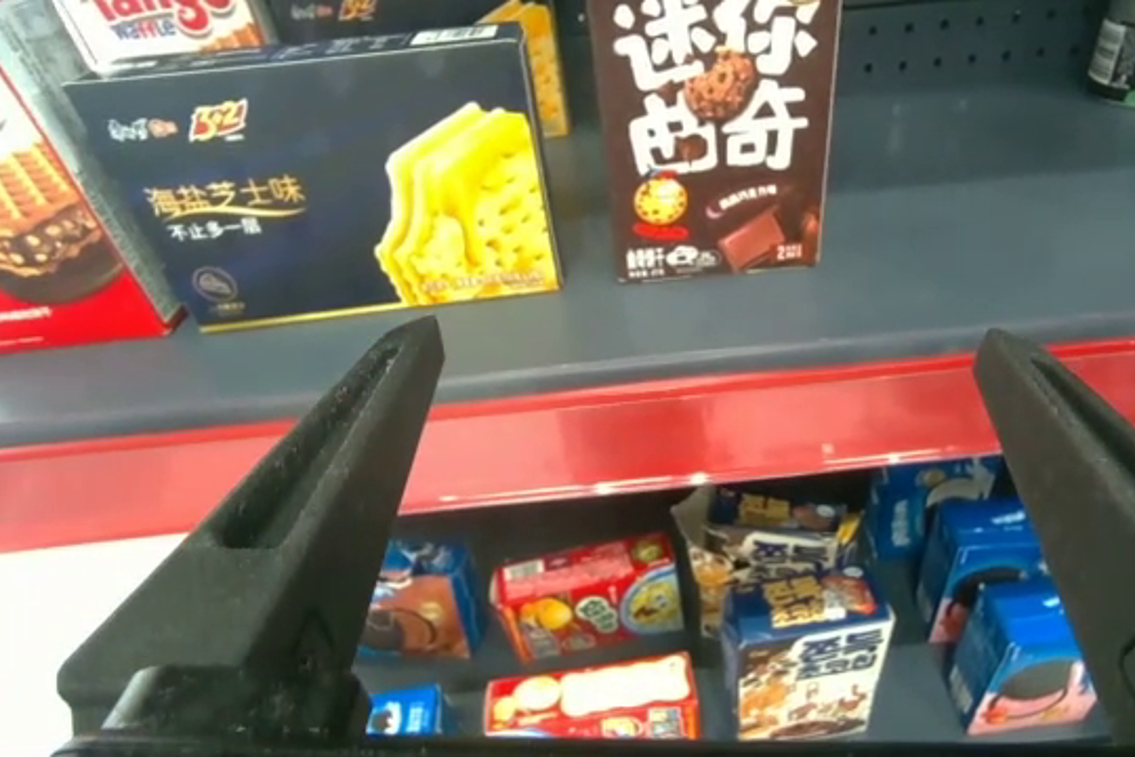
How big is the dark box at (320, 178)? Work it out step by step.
Real size ≈ 16.0 cm
Edge pixels: (129, 201), (537, 153)
Size in pixels = √((537 − 129)² + (201 − 153)²) = 411 px
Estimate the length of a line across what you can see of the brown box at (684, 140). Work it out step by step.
Real size ≈ 8.7 cm
Edge pixels: (606, 140), (829, 140)
Size in pixels = 829 − 606 = 223 px
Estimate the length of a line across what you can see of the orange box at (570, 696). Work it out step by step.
Real size ≈ 15.2 cm
Edge pixels: (486, 696), (694, 696)
Size in pixels = 694 − 486 = 208 px
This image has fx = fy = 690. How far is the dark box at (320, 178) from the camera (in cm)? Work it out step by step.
Distance from the camera = focal length × real size / size in pixels = 690 × 16.0 / 411 = 26.9 cm
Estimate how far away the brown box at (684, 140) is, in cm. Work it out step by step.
Distance from the camera = focal length × real size / size in pixels = 690 × 8.7 / 223 = 26.9 cm
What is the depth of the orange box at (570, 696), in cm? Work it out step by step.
Distance from the camera = focal length × real size / size in pixels = 690 × 15.2 / 208 = 50.4 cm
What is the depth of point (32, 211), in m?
0.265
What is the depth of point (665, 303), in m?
0.290
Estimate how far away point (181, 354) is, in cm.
29.3
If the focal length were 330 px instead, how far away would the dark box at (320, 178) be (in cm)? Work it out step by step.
Distance from the camera = focal length × real size / size in pixels = 330 × 16.0 / 411 = 12.8 cm
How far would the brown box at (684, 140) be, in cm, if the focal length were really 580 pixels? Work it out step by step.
Distance from the camera = focal length × real size / size in pixels = 580 × 8.7 / 223 = 22.6 cm
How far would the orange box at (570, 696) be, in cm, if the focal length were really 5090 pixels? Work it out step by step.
Distance from the camera = focal length × real size / size in pixels = 5090 × 15.2 / 208 = 372.0 cm
